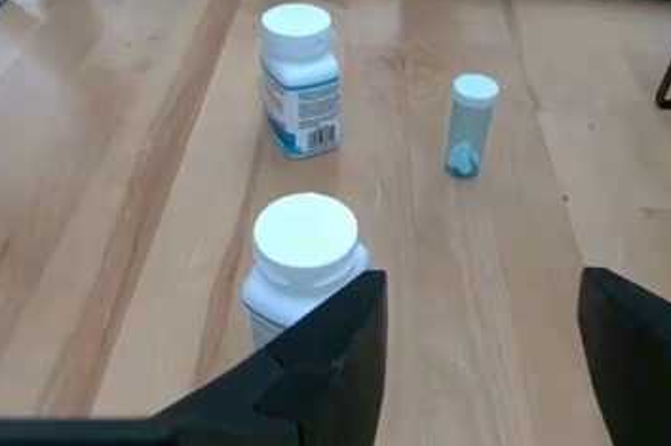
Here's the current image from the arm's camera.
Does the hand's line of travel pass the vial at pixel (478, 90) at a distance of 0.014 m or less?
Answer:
No.
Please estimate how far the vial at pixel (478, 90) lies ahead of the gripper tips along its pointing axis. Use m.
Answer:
0.257
